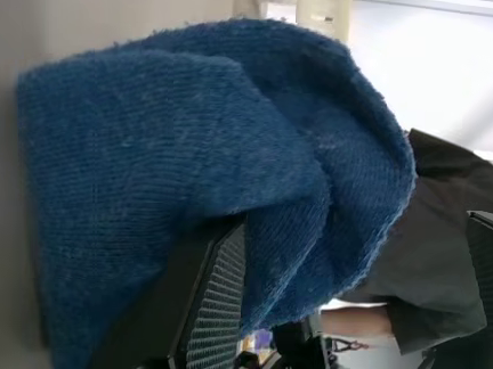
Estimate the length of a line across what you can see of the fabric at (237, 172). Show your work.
Actual size ≈ 8.3 cm
Endpoints: (37, 229), (399, 128)
Apparent size = √((399 - 37)² + (229 - 128)²) = 376 px
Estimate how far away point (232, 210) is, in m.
0.091
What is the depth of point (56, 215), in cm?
9.2
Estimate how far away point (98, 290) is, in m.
0.095
